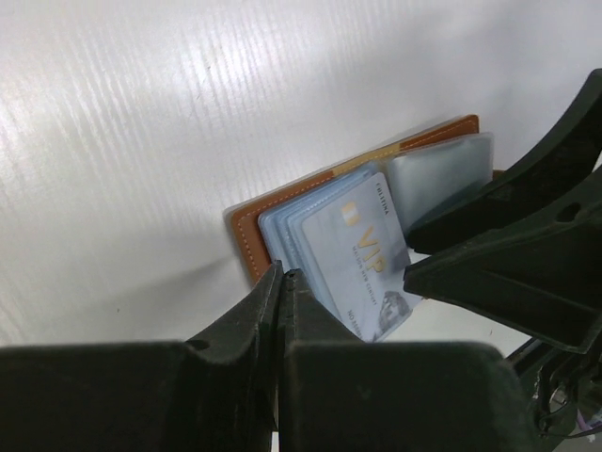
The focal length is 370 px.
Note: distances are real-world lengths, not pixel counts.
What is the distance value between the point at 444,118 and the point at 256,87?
11.9 cm

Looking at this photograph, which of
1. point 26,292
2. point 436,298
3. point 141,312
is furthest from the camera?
point 436,298

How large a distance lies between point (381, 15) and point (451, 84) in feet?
0.200

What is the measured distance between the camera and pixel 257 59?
158 millimetres

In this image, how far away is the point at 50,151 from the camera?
130 mm

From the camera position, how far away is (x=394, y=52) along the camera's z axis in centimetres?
19.1

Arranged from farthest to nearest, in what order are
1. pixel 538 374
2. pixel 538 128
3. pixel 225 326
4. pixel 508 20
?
pixel 538 374 → pixel 538 128 → pixel 508 20 → pixel 225 326

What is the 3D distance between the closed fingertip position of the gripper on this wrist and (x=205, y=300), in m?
0.045

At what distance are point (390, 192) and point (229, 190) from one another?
8.7cm

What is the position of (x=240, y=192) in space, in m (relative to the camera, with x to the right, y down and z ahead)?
(-0.029, -0.017, 0.167)

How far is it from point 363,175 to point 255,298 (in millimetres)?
103

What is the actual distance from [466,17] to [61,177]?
223 mm

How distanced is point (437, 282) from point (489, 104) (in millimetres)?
130

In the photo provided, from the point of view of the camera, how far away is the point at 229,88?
155 mm

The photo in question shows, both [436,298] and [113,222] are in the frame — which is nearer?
[113,222]

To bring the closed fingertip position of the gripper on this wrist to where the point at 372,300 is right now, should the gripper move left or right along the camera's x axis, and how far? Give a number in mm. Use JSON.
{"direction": "right", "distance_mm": 44}

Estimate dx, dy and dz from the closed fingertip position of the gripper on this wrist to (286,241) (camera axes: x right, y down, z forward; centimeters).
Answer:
(-0.2, -1.4, 2.3)

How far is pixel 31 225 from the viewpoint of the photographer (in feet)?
0.433

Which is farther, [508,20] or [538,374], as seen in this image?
[538,374]

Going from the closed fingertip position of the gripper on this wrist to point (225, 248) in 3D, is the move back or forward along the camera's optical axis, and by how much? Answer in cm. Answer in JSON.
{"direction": "forward", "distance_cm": 1.9}

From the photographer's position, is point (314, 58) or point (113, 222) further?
point (314, 58)

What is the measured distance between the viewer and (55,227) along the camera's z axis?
0.135 m

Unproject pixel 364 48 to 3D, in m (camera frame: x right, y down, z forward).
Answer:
(0.030, -0.091, 0.182)

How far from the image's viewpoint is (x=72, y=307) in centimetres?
14.4

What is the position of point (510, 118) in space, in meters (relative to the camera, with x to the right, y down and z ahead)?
(0.139, -0.076, 0.246)

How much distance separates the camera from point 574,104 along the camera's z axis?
16.7 centimetres

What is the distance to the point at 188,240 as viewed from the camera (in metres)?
0.160
